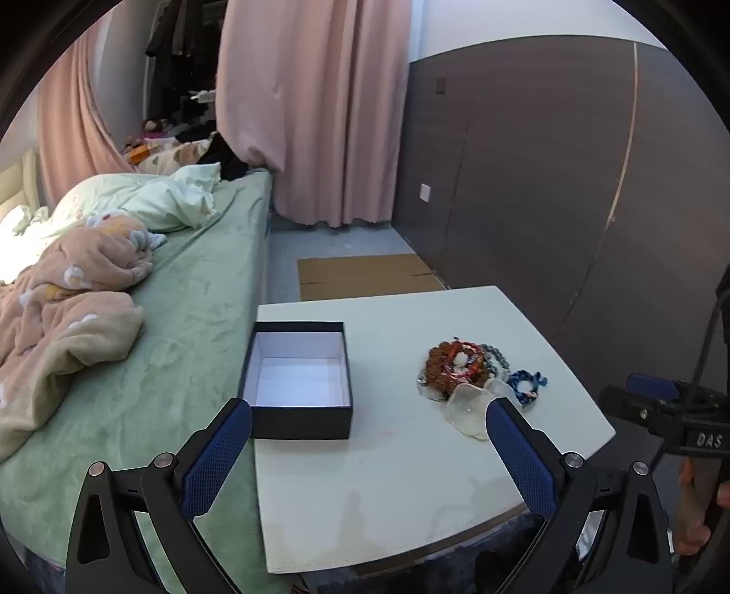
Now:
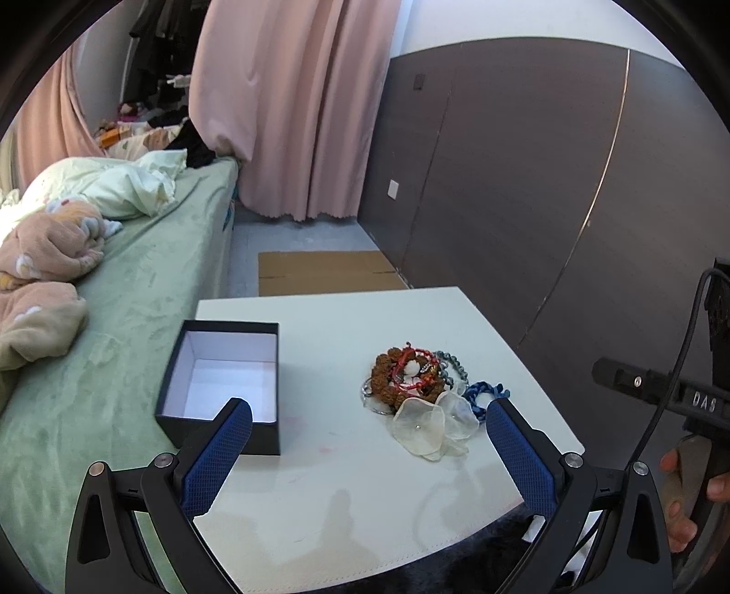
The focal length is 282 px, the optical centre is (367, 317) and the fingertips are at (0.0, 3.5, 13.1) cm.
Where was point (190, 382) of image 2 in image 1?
[259, 379]
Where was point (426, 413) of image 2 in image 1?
[476, 397]
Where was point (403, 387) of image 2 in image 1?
[454, 376]
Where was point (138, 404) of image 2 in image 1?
[207, 401]
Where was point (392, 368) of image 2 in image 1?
[443, 360]
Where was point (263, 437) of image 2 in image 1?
[336, 420]
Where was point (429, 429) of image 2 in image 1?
[479, 411]
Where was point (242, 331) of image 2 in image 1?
[309, 331]
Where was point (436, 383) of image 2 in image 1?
[482, 372]
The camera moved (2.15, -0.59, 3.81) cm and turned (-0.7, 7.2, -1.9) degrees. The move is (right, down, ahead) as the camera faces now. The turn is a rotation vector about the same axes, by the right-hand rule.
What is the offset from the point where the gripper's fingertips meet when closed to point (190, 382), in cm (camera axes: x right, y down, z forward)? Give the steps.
Same point in image 1: (259, 379)
Lens distortion: too large to triangulate
Depth by eye ≈ 24.8 cm
Right of the camera ≈ -18.5 cm
Down from the camera ≈ 6.8 cm
From the fingertips = (right, down, depth) - fingertips = (-18.5, 6.8, 24.8) - (0.0, 3.5, 13.1) = (-18.5, 3.3, 11.7) cm
Is that point where the fingertips would close? no
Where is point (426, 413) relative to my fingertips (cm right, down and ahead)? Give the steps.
Same point in image 1: (476, 397)
Lens distortion: too large to triangulate
Depth by eye ≈ 25.4 cm
Right of the camera ≈ 5.7 cm
Down from the camera ≈ 9.2 cm
From the fingertips = (right, down, depth) - fingertips = (5.7, 9.2, 25.4) - (0.0, 3.5, 13.1) = (5.7, 5.7, 12.3) cm
Is that point where the fingertips would close? no
